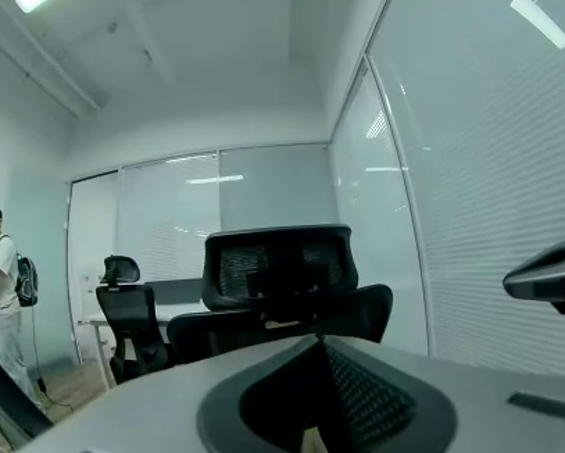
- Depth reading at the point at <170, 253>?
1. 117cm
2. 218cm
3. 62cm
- 2
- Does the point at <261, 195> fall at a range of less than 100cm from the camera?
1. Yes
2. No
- 2
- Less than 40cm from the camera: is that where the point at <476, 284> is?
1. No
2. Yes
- 1
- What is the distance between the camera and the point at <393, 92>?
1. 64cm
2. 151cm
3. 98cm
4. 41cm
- 3
